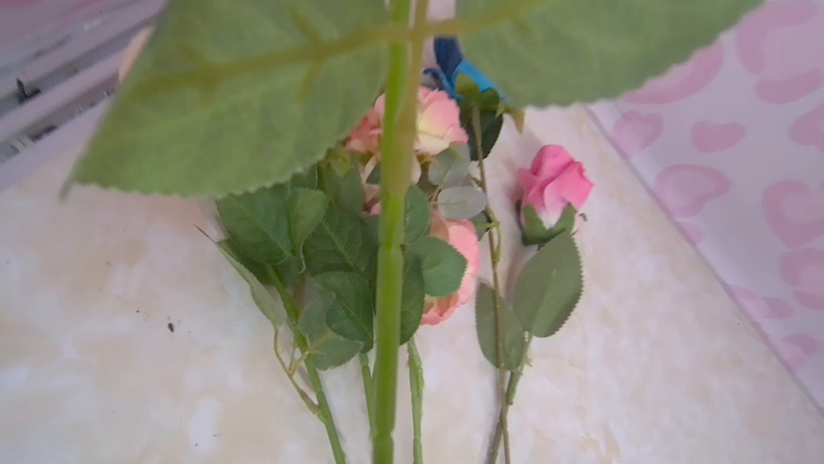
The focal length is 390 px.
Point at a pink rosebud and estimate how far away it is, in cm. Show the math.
Location: (558, 186)
Endpoints: (527, 168), (566, 208)
Size in the image = √((566 − 527)² + (208 − 168)²) = 56 px
Actual size ≈ 4.0 cm
Distance = focal length × actual size / size in the image = 390 × 4.0 / 56 = 27.9 cm
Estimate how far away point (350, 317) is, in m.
0.203
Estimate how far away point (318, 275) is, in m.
0.200
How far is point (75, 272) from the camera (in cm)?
19.0
